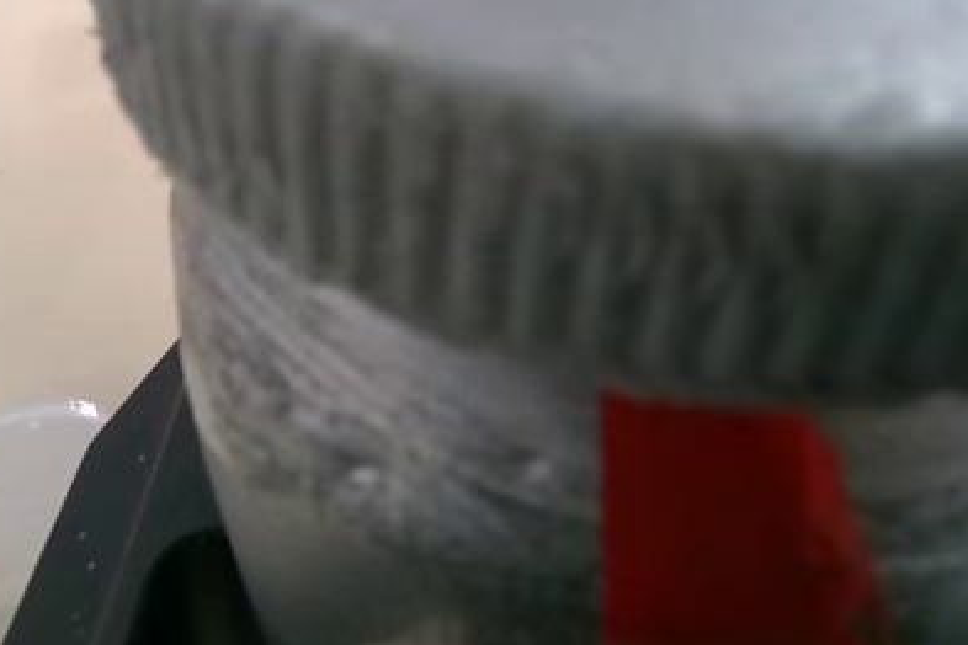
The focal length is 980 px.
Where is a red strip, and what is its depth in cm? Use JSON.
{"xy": [700, 540], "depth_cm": 5.6}
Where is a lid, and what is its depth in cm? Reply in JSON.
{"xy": [863, 102], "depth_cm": 4.7}
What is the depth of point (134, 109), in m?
0.064
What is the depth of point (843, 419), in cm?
5.4
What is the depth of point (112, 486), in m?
0.066
